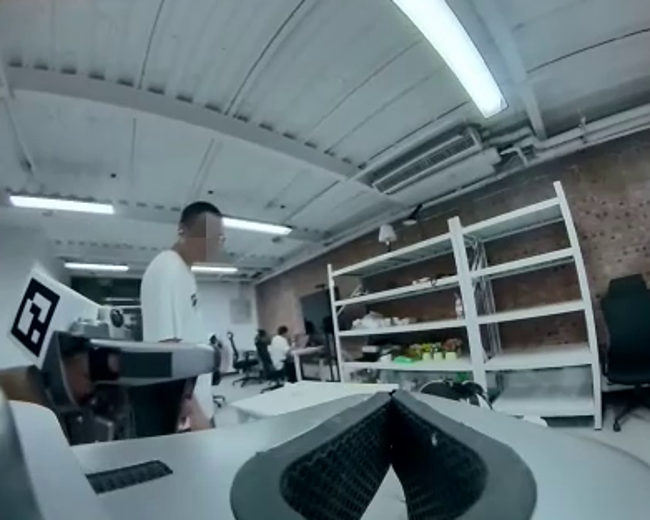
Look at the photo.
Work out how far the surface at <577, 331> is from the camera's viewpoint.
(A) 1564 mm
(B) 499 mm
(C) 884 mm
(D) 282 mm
(A)
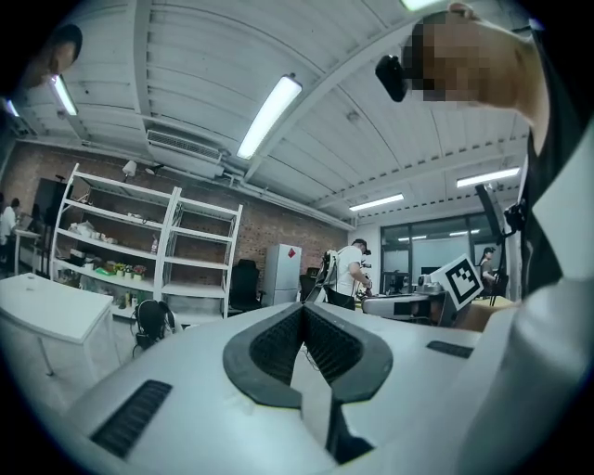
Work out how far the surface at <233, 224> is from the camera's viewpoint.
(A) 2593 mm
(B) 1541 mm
(A)
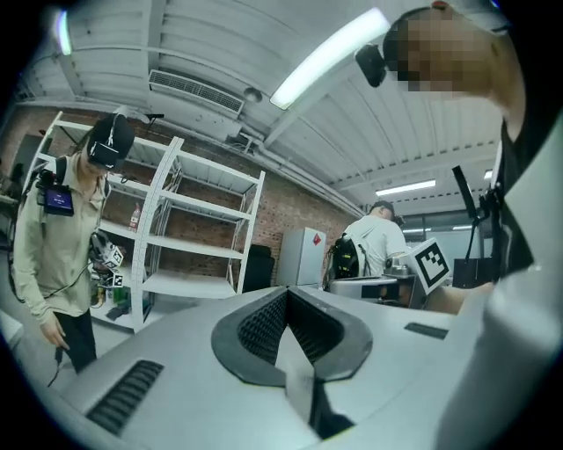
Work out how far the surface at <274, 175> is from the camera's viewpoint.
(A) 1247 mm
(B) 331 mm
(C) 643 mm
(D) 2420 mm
(D)
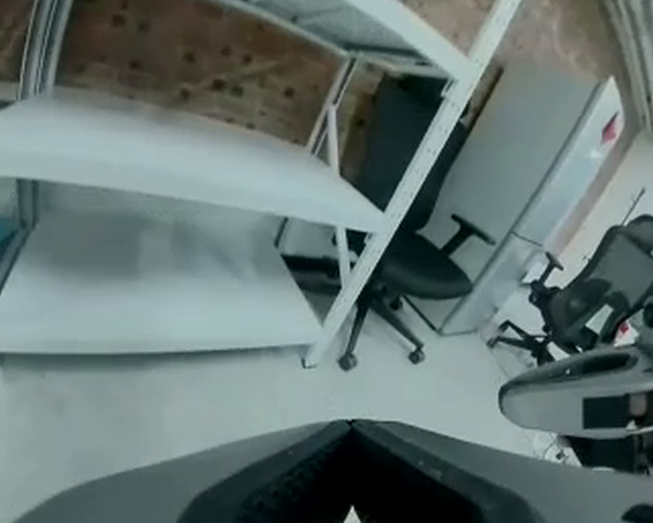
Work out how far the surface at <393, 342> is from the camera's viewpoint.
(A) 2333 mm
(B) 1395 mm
(B)
